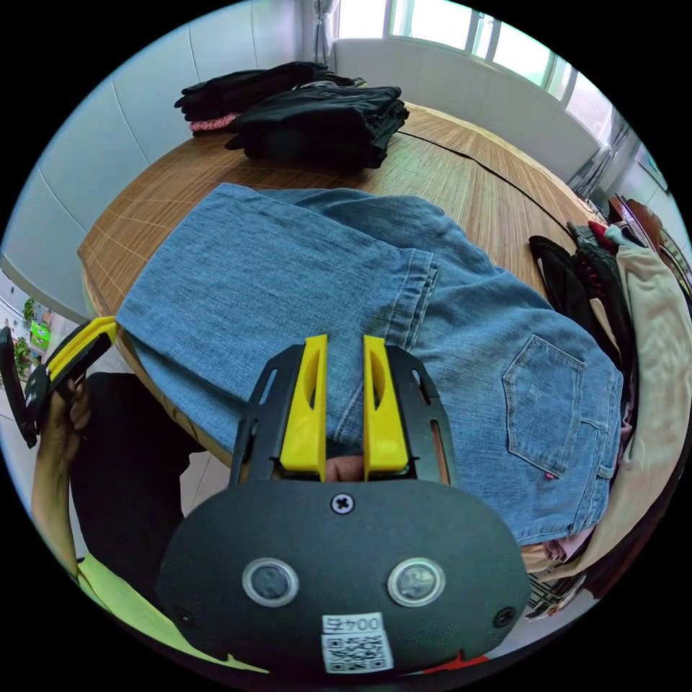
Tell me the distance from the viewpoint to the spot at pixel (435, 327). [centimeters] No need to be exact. Estimated at 19 cm.
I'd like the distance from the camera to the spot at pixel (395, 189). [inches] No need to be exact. 11 in.
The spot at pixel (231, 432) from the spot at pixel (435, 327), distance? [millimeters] The distance is about 224 mm.
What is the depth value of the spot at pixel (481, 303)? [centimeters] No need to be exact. Depth: 20 cm.
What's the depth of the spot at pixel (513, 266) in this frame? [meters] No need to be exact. Estimated at 0.26 m.
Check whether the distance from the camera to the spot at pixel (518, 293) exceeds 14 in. Nope.
